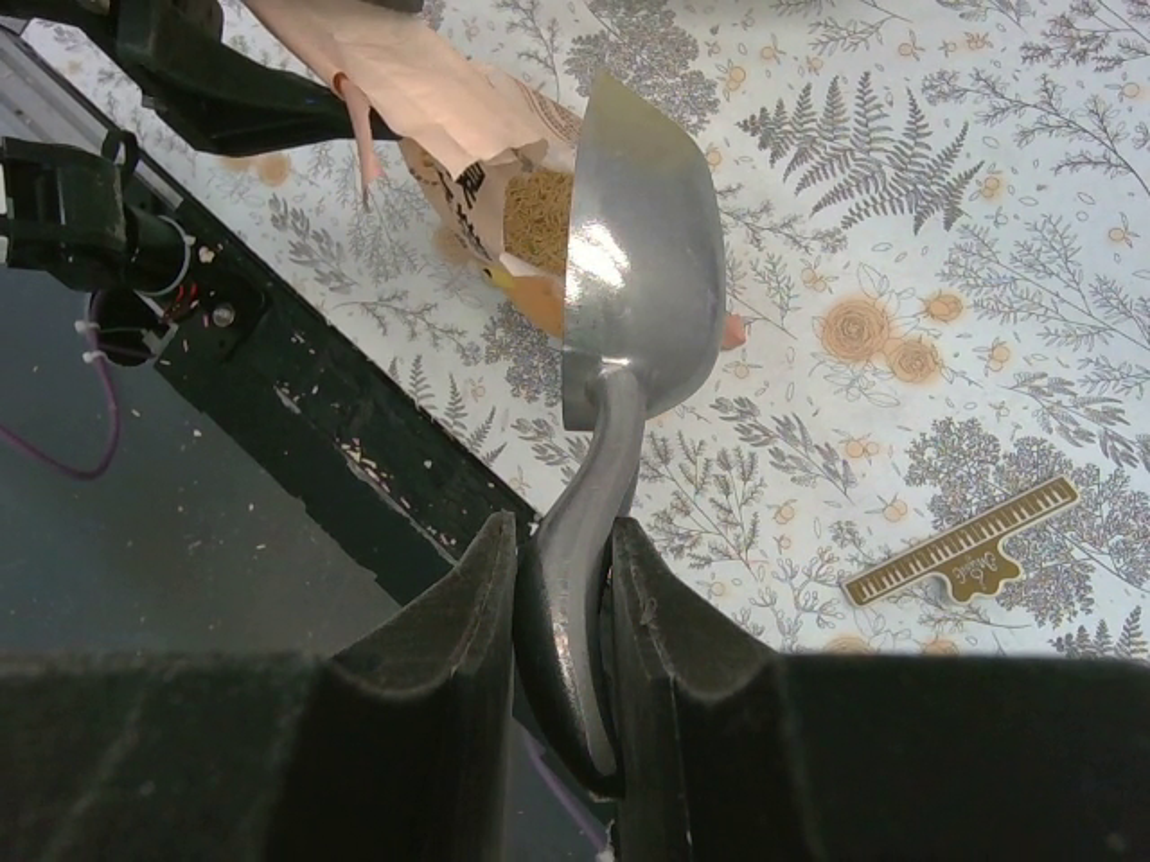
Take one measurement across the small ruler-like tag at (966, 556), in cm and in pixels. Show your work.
True size ≈ 4.3 cm
Endpoints: (953, 529), (986, 594)
Size in pixels = sqrt((986 - 953)^2 + (594 - 529)^2) = 73 px
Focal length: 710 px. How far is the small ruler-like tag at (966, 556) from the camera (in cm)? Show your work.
Depth = focal length * true size / size in pixels = 710 * 4.3 / 73 = 41.8 cm
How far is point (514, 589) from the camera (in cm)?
10.0
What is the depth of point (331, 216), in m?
0.555
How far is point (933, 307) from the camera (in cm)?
45.3
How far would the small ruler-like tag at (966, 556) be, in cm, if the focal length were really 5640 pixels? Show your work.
Depth = focal length * true size / size in pixels = 5640 * 4.3 / 73 = 332.2 cm
